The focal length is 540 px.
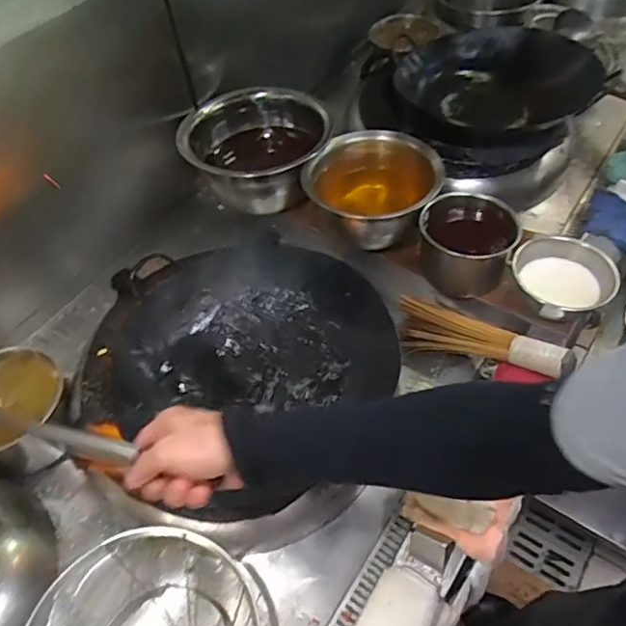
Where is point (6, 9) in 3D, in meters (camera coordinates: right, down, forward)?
(-0.568, -0.563, 1.019)

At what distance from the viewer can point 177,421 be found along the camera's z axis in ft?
1.575

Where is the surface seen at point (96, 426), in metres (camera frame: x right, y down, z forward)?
(-0.299, 0.157, 0.762)

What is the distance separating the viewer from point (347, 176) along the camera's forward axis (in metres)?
1.088

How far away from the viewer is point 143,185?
1.245 metres

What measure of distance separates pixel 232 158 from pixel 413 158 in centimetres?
40.2

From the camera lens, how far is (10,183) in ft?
3.813

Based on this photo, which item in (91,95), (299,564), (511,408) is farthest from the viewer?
(91,95)

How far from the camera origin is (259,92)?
1.180m

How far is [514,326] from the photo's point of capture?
94.1cm

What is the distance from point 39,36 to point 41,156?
9.17 inches

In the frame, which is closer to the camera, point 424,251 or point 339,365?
point 339,365

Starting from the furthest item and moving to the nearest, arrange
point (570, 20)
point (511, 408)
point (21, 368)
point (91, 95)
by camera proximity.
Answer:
point (570, 20) → point (91, 95) → point (21, 368) → point (511, 408)

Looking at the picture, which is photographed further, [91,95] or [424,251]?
[91,95]

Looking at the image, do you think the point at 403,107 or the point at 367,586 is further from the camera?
the point at 403,107

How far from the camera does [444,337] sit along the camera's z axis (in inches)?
35.88

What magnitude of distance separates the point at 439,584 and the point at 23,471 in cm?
67.0

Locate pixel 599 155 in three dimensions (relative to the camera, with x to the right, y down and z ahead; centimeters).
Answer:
(63.6, -34.9, 118.0)

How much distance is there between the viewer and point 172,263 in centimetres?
92.5

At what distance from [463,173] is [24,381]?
0.902 meters

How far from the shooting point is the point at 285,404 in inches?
33.57

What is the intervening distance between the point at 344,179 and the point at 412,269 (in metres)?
0.232

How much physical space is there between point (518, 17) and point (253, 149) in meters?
0.688
